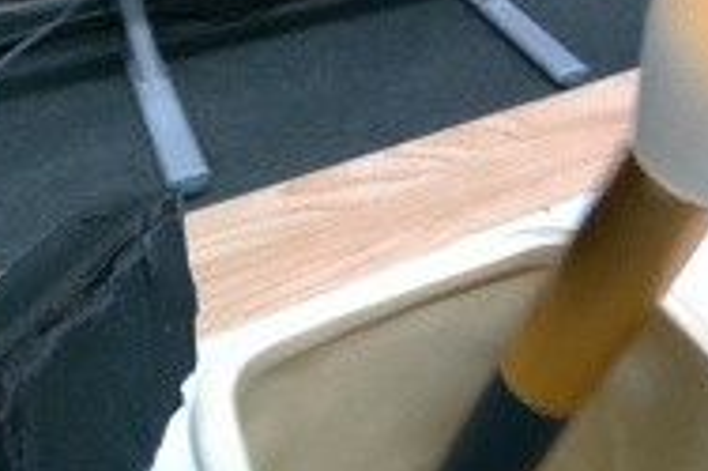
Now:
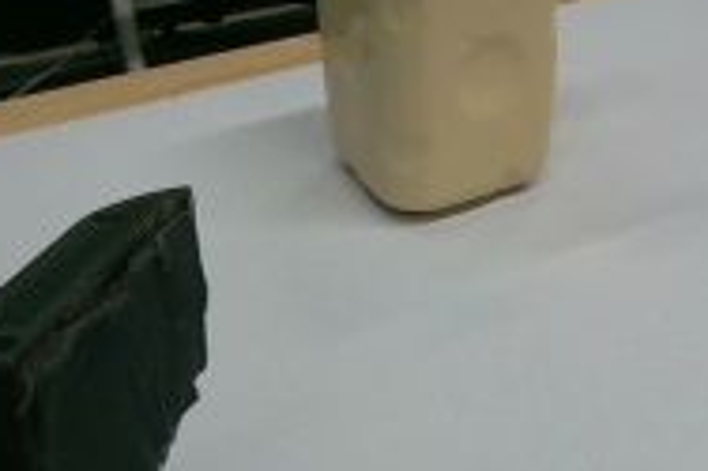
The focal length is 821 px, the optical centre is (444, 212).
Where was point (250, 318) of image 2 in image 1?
out of view
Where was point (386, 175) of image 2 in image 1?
out of view
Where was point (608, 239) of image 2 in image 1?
out of view
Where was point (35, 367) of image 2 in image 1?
on the gripper
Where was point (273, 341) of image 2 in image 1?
out of view
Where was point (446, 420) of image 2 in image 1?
out of view
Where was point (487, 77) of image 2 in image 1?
out of view
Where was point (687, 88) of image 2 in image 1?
out of view
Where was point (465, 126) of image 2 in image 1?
out of view
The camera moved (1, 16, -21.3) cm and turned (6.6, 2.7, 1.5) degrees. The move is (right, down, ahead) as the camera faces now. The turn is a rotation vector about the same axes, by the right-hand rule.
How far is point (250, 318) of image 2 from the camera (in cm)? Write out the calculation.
Same point in image 1: out of view, so can't triangulate
Depth ≈ 29.8 cm
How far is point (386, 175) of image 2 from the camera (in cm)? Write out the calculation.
Same point in image 1: out of view, so can't triangulate
Depth ≈ 34.0 cm
